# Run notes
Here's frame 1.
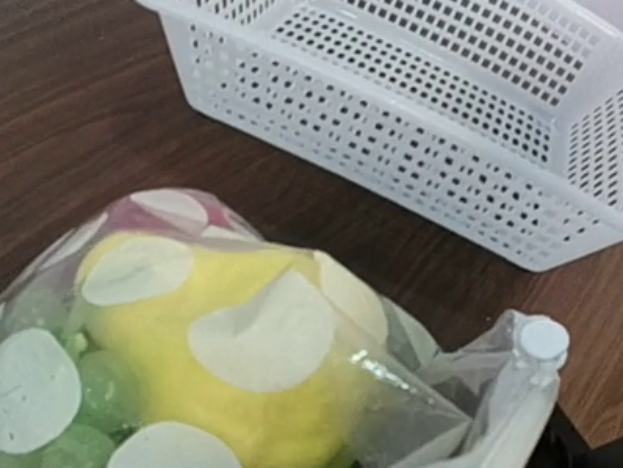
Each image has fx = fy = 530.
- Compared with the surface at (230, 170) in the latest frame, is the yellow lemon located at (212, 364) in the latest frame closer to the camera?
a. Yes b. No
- a
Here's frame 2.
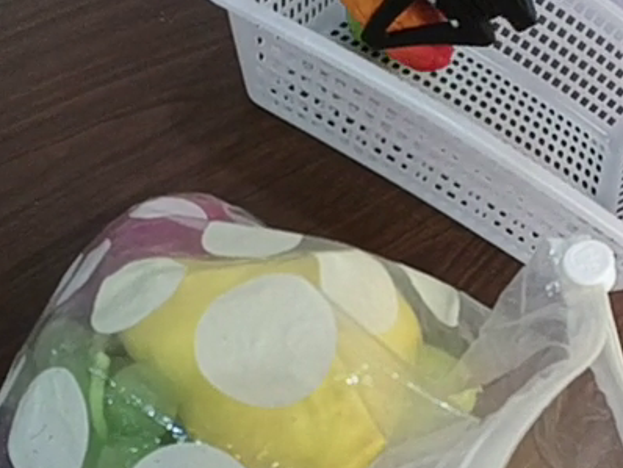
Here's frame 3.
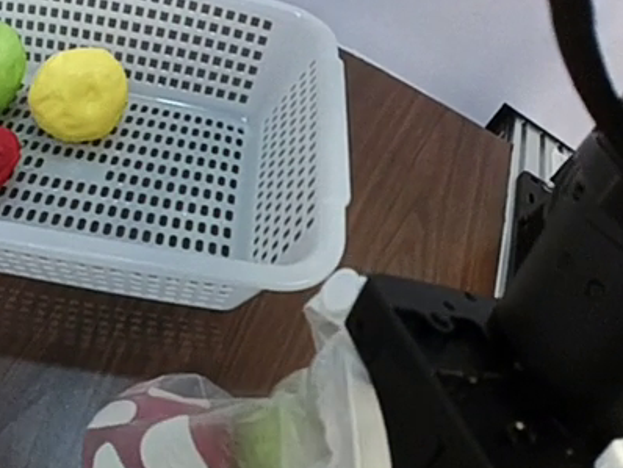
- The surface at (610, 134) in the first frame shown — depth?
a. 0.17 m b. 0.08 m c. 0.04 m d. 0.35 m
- d
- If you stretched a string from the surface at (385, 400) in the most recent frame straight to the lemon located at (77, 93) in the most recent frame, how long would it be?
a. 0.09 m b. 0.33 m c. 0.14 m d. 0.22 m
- b
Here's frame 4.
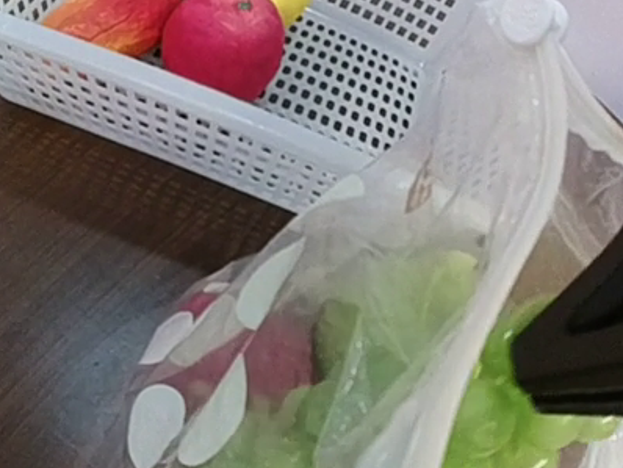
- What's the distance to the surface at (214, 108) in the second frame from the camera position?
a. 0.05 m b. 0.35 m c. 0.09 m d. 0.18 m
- b
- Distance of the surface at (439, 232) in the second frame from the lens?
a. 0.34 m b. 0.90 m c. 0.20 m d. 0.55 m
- a
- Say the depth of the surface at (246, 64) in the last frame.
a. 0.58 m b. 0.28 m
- b
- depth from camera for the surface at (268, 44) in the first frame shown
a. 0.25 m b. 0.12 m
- a
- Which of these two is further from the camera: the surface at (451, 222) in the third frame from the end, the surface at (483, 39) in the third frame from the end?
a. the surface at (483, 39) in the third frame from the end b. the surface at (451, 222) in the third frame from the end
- b
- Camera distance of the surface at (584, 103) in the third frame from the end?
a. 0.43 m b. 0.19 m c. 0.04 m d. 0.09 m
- a
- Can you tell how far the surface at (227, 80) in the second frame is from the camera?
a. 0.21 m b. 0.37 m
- b
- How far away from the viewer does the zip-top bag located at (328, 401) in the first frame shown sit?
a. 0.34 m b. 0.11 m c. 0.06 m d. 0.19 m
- b
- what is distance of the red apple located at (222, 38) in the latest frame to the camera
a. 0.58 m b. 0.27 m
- b
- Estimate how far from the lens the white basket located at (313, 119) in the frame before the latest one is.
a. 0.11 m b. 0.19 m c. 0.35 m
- c
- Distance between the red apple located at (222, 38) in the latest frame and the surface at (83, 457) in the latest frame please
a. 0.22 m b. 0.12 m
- a
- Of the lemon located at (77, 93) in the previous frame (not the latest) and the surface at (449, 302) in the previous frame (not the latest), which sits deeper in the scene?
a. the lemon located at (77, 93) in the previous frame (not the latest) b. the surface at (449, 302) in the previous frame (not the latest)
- a
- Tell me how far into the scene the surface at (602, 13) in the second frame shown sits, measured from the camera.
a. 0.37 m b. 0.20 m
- a
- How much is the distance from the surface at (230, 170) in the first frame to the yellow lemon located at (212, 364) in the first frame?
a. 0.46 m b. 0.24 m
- b
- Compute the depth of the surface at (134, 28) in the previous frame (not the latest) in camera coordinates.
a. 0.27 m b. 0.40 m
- b
